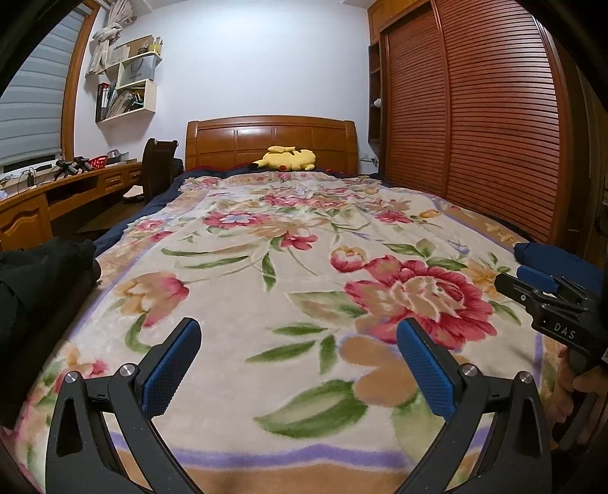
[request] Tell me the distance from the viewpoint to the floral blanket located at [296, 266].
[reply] 0.39 metres
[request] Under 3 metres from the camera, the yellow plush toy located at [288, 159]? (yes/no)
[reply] yes
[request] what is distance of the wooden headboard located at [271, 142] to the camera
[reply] 1.52 metres
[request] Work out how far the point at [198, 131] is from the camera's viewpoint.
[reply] 1.39 metres
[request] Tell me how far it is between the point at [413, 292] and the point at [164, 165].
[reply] 1.26 metres
